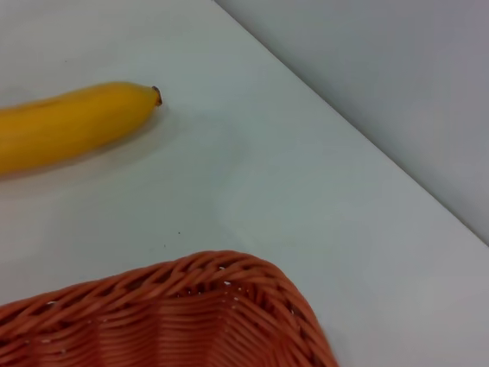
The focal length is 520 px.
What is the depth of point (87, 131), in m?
0.325
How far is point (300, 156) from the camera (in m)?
0.365
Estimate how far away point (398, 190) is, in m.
0.358
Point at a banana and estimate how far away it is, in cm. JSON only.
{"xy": [41, 129], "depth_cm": 31.2}
